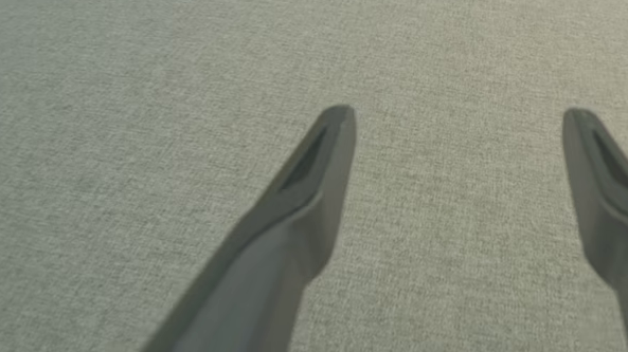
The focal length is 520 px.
The additional distance from the camera to the surface at <460, 54>, beyond the surface at <460, 276>, is 8.9 cm.
The estimated depth of the surface at <566, 99> from the camera is 25.6 cm.
In the depth comparison of the surface at <95, 180> and the surface at <213, 56>, the closer one is the surface at <95, 180>.
In this photo, of the surface at <73, 319> and the surface at <207, 34>, the more distant one is the surface at <207, 34>.
The straight-line distance between the surface at <566, 99> and the surface at <207, 34> is 20.8 cm.
